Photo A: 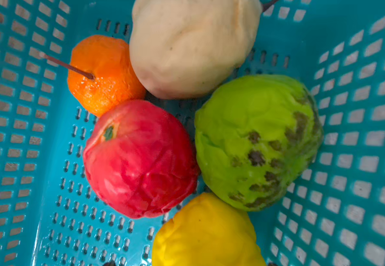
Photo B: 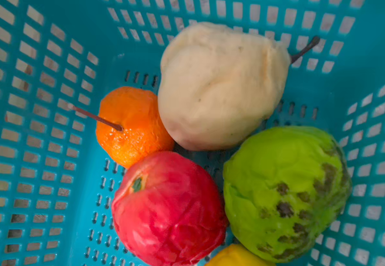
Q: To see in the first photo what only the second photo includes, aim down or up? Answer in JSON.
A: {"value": "up"}
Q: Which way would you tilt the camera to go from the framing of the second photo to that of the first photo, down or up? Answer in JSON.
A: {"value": "down"}
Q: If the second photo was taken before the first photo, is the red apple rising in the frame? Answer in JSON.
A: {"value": "yes"}
